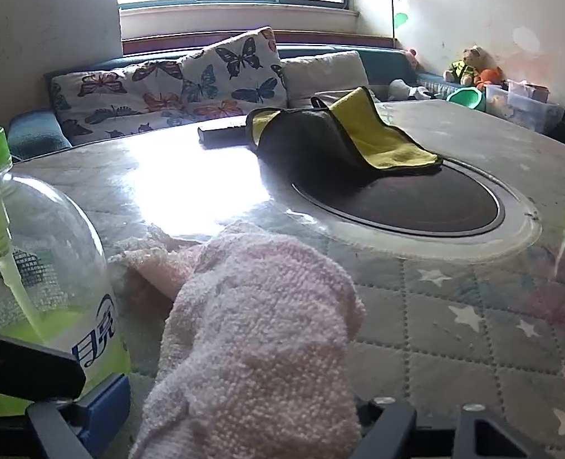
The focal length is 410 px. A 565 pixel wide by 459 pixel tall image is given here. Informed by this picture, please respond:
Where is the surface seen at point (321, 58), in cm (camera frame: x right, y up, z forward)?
(24.5, 97.3, 222.0)

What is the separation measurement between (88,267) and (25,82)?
6.516ft

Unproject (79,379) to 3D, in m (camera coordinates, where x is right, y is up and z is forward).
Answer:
(-0.067, -0.049, 0.120)

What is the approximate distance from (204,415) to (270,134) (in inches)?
16.60

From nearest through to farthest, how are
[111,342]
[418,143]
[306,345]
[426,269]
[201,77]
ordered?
1. [306,345]
2. [111,342]
3. [426,269]
4. [418,143]
5. [201,77]

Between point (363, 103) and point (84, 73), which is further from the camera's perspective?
point (84, 73)

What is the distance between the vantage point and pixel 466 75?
7.876 ft

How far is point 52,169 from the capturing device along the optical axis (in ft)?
1.545

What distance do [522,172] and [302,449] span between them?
0.584m

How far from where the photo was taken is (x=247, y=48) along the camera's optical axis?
1.994 m

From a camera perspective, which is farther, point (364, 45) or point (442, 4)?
point (364, 45)

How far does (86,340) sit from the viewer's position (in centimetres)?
13.9

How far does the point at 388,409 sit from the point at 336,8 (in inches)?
139.84

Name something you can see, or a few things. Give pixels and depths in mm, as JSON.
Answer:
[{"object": "pink towel", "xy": [253, 340], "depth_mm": 93}]

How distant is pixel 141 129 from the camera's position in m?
1.634

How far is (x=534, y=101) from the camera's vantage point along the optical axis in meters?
1.899

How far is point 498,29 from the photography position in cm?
218.4

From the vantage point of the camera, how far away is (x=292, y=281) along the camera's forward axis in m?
0.116
